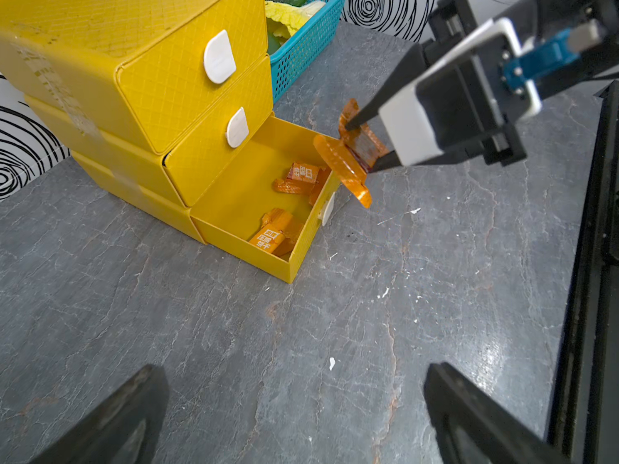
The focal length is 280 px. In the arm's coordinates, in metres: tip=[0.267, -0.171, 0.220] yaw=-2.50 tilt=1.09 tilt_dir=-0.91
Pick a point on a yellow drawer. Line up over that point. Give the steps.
Yellow drawer: at (96, 36)
Spot straight below the gripper: (300, 409)
Gap right in the picture ≈ -0.153 m
Gap up in the picture ≈ 0.217 m
Picture right, in the arm's axes = (cos(yaw), sin(yaw)) = (cos(-2.50), sin(-2.50)) = (-0.801, -0.598)
Picture up, in the arm's axes = (-sin(yaw), cos(yaw)) = (0.598, -0.801)
Move = gap right × picture right + gap up × picture up = -0.153 × (-0.801, -0.598) + 0.217 × (0.598, -0.801) = (0.252, -0.082) m
Target = tip + move = (0.267, -0.171) + (0.252, -0.082) = (0.519, -0.253) m
Length of the move = √(0.252² + (-0.082)²) = 0.265 m
Lined up already (within 0.02 m)? 0.265 ≥ 0.02, so no
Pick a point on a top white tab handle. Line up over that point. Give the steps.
Top white tab handle: at (218, 55)
Spot straight below the gripper: (300, 409)
Gap right in the picture ≈ -0.068 m
Gap up in the picture ≈ 0.239 m
Picture right, in the arm's axes = (cos(yaw), sin(yaw)) = (cos(-2.50), sin(-2.50)) = (-0.801, -0.598)
Picture up, in the arm's axes = (-sin(yaw), cos(yaw)) = (0.598, -0.801)
Move = gap right × picture right + gap up × picture up = -0.068 × (-0.801, -0.598) + 0.239 × (0.598, -0.801) = (0.197, -0.151) m
Target = tip + move = (0.267, -0.171) + (0.197, -0.151) = (0.464, -0.322) m
Length of the move = √(0.197² + (-0.151)²) = 0.248 m
Lined up already (within 0.02 m)? 0.248 ≥ 0.02, so no
